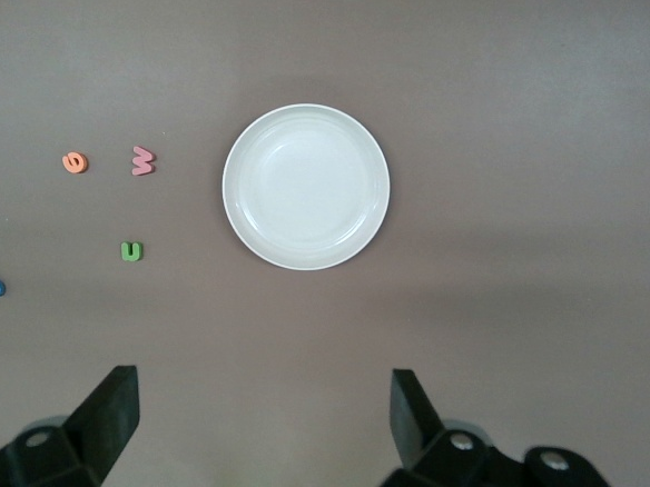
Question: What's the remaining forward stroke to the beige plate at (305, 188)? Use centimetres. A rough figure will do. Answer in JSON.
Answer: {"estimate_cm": 37}

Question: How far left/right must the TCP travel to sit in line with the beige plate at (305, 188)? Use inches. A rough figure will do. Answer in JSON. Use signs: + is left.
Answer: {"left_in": -1}

